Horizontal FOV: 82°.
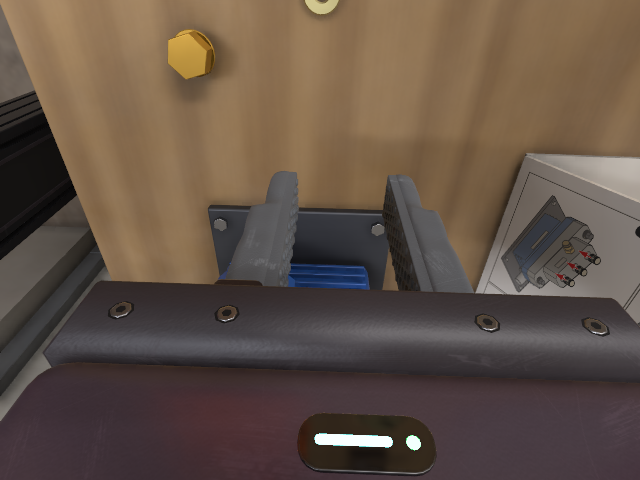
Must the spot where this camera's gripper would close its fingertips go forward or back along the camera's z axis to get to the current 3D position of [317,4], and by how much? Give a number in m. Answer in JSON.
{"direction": "forward", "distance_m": 0.049}

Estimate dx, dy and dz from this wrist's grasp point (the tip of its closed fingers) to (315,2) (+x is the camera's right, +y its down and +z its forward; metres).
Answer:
(-0.012, -0.115, 0.048)

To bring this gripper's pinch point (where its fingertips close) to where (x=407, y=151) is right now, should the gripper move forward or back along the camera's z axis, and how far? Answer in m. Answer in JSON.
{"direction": "forward", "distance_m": 0.101}

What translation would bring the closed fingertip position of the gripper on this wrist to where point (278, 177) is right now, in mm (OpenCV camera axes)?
(-26, -5, -12)

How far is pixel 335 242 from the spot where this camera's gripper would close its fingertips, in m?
0.140

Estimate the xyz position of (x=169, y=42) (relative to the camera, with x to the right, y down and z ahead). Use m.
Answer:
(-0.085, -0.111, 0.209)

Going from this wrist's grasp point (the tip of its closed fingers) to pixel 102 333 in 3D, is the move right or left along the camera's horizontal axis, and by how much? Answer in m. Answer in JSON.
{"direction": "left", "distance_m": 0.049}

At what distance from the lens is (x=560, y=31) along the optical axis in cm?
21.8

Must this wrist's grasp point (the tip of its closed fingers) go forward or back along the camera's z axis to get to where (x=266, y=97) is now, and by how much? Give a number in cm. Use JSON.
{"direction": "forward", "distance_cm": 8.2}

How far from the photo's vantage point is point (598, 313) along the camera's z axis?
0.074 metres

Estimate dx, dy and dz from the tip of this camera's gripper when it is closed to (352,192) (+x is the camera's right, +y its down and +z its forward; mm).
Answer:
(16, -16, 121)

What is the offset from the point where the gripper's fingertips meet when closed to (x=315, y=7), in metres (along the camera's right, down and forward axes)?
(-0.012, -0.113, 0.050)

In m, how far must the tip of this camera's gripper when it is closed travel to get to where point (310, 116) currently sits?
0.110

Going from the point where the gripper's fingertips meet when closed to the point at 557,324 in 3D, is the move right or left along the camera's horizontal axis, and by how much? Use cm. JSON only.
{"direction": "right", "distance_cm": 3.7}

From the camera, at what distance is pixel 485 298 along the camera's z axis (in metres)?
0.077

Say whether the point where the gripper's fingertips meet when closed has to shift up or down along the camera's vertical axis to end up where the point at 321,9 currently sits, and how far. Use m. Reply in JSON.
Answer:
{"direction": "up", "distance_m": 0.112}

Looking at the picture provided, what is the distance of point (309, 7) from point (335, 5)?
0.015 metres

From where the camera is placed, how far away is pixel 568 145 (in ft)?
0.843
